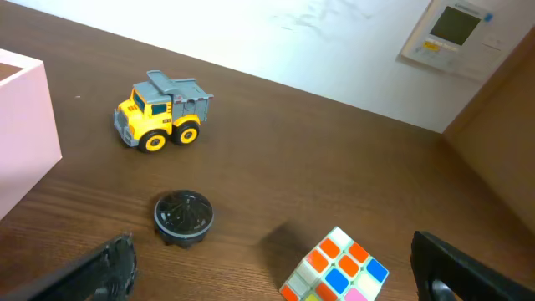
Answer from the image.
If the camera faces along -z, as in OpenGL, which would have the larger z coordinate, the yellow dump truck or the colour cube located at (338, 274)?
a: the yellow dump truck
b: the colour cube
b
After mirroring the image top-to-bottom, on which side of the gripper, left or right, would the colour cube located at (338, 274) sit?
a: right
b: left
a
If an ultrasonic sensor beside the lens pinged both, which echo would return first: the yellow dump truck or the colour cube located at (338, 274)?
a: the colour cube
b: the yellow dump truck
a
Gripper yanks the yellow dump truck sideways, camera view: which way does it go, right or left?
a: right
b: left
a
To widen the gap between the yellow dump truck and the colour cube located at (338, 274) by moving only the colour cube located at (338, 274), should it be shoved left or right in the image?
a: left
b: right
b
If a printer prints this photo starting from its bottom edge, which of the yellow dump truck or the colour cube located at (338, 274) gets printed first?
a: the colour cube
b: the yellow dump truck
a
